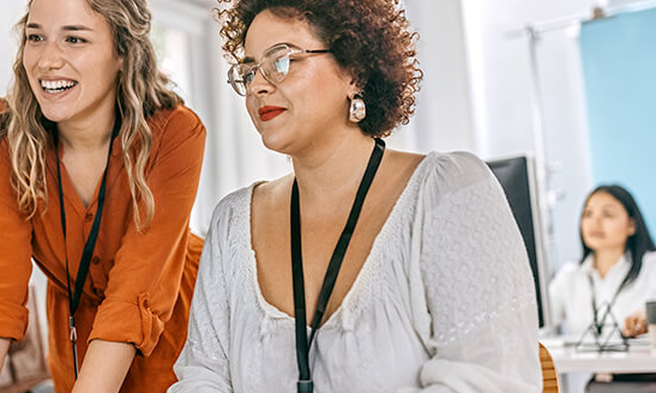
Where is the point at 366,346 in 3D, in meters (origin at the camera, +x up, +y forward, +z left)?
(-0.22, 1.24, -0.06)

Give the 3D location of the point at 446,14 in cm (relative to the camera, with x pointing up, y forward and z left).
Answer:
(123, 582, -80)

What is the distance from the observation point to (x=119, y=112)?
1.78 meters

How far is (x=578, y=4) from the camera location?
238 inches

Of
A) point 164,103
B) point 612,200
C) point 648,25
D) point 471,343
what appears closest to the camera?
point 471,343

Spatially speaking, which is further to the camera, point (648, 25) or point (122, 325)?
point (648, 25)

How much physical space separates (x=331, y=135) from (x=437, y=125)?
14.5 ft

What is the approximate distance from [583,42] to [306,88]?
15.1 feet

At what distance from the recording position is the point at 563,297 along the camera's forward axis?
15.6 feet

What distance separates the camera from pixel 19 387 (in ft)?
9.65

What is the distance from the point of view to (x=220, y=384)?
137 centimetres

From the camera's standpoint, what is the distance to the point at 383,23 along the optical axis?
1.49m

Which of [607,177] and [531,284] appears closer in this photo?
[531,284]

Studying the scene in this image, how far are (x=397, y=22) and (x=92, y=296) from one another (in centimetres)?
82

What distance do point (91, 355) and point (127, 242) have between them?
9.2 inches

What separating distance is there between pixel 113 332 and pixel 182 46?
3.65 metres

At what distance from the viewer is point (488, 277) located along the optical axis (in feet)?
3.97

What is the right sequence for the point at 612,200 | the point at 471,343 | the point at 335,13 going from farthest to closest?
the point at 612,200 > the point at 335,13 > the point at 471,343

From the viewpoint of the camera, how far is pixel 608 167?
5505 mm

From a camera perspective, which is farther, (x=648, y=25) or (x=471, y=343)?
(x=648, y=25)

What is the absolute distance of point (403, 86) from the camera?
154 centimetres

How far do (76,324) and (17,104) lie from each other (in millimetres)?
466

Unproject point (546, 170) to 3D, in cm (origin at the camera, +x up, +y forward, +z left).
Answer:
(17, 574, -144)
